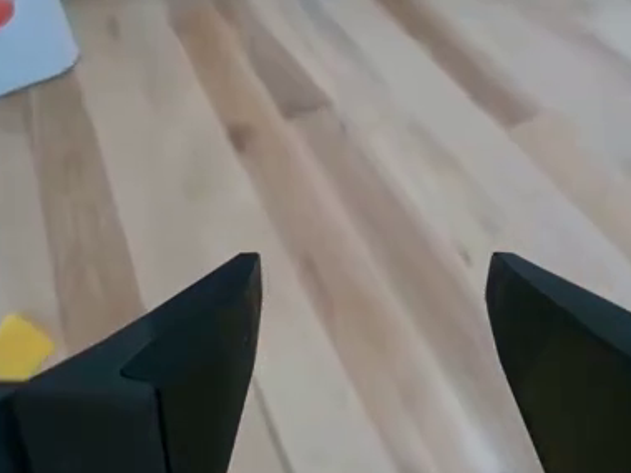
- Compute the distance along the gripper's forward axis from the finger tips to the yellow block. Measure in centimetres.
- 14.6 cm in the pointing direction.
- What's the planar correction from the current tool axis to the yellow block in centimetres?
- 18.3 cm to the left and 13.2 cm down in the gripper's frame.
